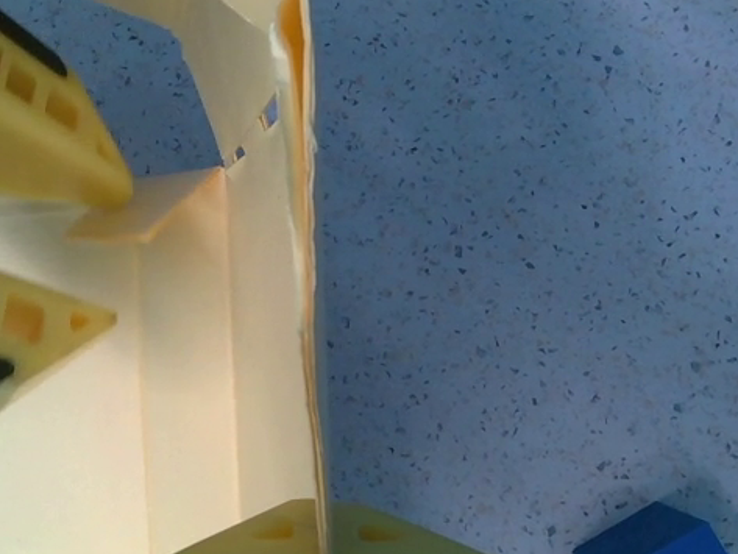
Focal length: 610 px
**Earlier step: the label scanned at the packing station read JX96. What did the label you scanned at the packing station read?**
The label read JX96.

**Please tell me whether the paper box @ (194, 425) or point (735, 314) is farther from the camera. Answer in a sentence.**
Comparing the paper box @ (194, 425) with point (735, 314), the object at greater depth is point (735, 314).

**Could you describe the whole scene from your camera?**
A pale, open cardboard carton fills the left side of the view, with yellowish gripper fingers around it. The rest is a blue-grey speckled surface, and a bright blue object with flat faces is partly visible in the bottom right corner.

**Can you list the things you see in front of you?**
Open cardboard box, blue object, yellowish gripper fingers, speckled surface

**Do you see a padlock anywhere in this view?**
No, there isn't one.

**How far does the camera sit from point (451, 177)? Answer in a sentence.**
The camera sees point (451, 177) at a depth of 25 cm.

